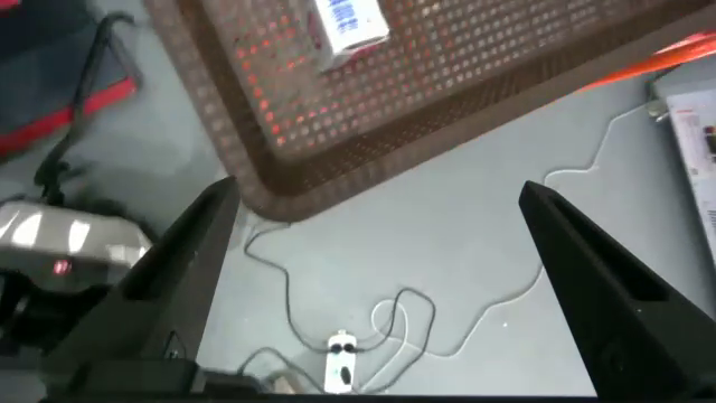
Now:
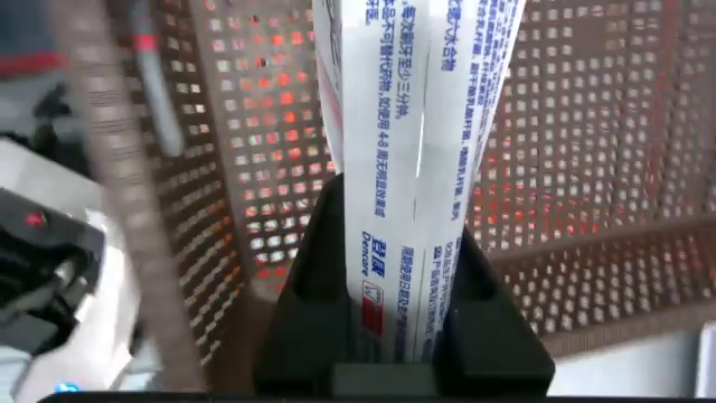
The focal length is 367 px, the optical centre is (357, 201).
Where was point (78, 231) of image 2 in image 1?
[103, 270]
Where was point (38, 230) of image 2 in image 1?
[66, 278]
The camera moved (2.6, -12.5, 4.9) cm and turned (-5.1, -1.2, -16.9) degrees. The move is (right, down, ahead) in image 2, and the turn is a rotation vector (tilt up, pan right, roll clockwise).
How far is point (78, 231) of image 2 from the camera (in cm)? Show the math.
Same point in image 1: (103, 270)
Lens distortion: small
Corrected for the turn = (103, 270) rotated by (5.1, 1.2, 16.9) degrees = (111, 162)
Parallax in y = 162 − 231 = -69 px
Pixels from centre = 162 − 201 = -39 px
Depth = (focal length × move down − pixels from centre × move ahead) / parallax = (367 × (-12.5) − (-39) × 4.9) / (-69) = (-4587.5 − (-191.1)) / (-69) = -4396.4 / (-69) = 63.7 cm
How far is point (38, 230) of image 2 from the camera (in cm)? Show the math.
Same point in image 1: (66, 278)
Lens distortion: small
Corrected for the turn = (66, 278) rotated by (5.1, 1.2, 16.9) degrees = (75, 159)
Parallax in y = 159 − 230 = -71 px
Pixels from centre = 159 − 201 = -42 px
Depth = (focal length × move down − pixels from centre × move ahead) / parallax = (367 × (-12.5) − (-42) × 4.9) / (-71) = (-4587.5 − (-205.8)) / (-71) = -4381.7 / (-71) = 61.7 cm
